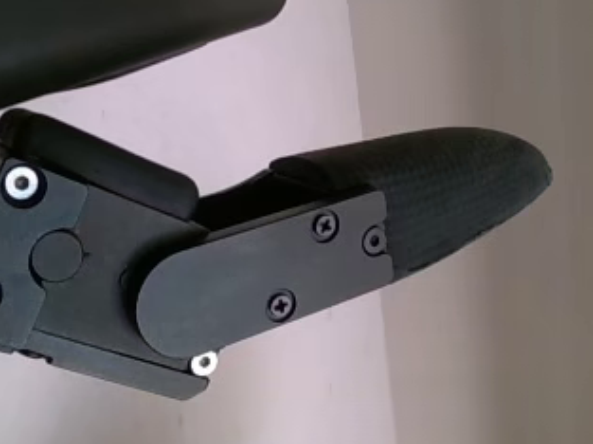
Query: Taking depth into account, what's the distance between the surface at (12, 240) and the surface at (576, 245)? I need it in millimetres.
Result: The vector from the surface at (12, 240) to the surface at (576, 245) has a length of 475 millimeters.
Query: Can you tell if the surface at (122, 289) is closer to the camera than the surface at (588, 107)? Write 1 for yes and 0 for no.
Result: 1
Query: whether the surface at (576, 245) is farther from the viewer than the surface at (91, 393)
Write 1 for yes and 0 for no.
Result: 1
